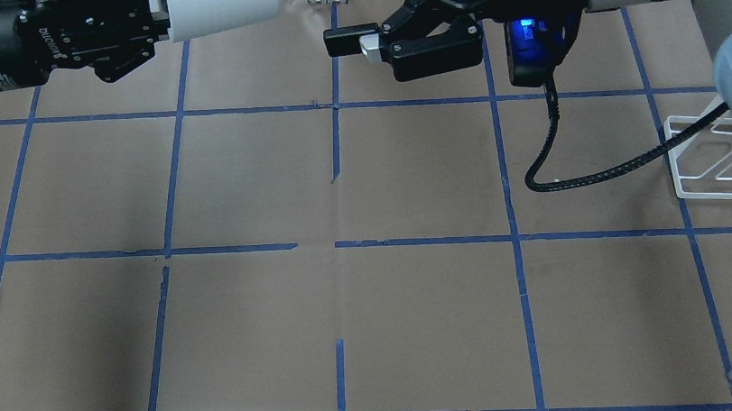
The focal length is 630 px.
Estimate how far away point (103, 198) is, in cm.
93.8
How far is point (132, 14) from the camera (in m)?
0.455
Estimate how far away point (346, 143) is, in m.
0.951
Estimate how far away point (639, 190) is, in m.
0.896
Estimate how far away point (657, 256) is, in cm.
85.5
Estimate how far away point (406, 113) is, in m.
0.971
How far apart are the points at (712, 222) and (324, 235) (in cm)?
53.5
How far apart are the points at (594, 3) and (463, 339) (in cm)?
49.3
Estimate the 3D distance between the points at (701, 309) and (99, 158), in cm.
87.5
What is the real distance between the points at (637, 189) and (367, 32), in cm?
63.7
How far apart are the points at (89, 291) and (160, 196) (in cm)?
17.2
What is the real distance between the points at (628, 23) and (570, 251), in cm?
42.9
